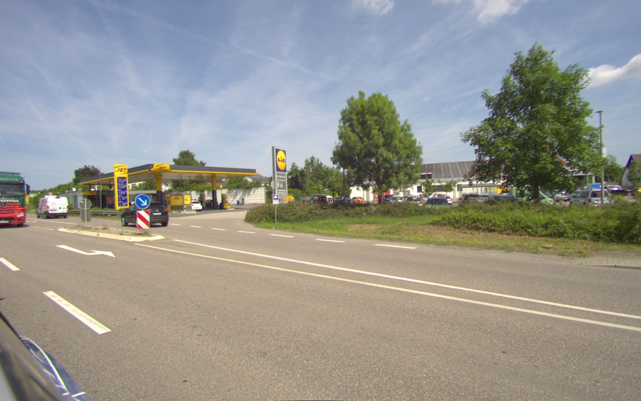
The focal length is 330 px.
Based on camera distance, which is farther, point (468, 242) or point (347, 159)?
point (347, 159)

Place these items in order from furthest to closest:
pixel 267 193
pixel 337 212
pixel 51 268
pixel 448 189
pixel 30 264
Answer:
pixel 267 193 → pixel 448 189 → pixel 337 212 → pixel 30 264 → pixel 51 268

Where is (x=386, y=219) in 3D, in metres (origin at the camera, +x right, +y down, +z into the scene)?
(4.05, 1.10, 19.02)

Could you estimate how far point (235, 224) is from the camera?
79.1 feet

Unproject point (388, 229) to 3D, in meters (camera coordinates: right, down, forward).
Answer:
(3.58, 1.41, 16.34)

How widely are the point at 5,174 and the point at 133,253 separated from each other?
22.8 meters

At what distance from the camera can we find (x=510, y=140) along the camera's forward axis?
20837mm

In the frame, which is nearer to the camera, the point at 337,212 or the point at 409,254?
the point at 409,254

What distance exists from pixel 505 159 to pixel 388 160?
6096mm

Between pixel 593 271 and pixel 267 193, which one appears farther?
pixel 267 193

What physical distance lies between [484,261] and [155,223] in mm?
18510

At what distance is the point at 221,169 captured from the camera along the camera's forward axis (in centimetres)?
4778

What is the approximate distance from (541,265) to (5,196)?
31.3 metres

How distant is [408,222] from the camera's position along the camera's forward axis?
1671cm

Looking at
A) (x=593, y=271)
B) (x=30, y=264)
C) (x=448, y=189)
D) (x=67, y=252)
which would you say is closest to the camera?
(x=593, y=271)

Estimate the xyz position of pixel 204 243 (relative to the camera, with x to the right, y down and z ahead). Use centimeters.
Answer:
(-424, 165, 1277)

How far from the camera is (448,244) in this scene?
35.6 feet

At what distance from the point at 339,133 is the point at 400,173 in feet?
14.5

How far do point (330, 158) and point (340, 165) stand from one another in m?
1.35

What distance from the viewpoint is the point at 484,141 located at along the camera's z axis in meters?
18.9

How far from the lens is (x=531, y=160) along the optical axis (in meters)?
18.6

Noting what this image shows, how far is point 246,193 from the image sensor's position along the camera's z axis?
66605 millimetres

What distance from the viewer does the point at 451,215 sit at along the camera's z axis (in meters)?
15.6
